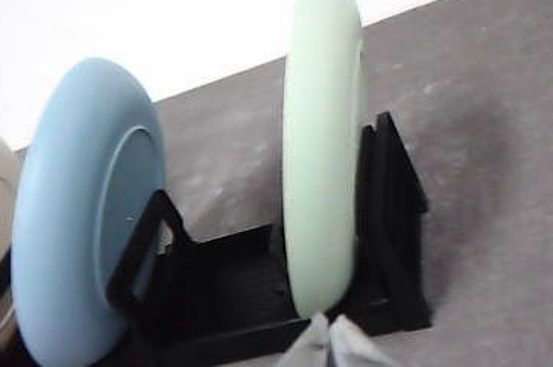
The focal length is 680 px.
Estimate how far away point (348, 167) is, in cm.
32.2
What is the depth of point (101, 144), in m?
0.38
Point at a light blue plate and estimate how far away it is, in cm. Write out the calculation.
Pixel: (94, 156)
Edges: (41, 366), (122, 69)
Size in the image = sqrt((122 - 41)^2 + (366 - 69)^2) = 308 px
Actual size: about 18.1 cm
Depth = focal length * actual size / size in the image = 680 * 18.1 / 308 = 40.0 cm
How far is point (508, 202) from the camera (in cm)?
44.3
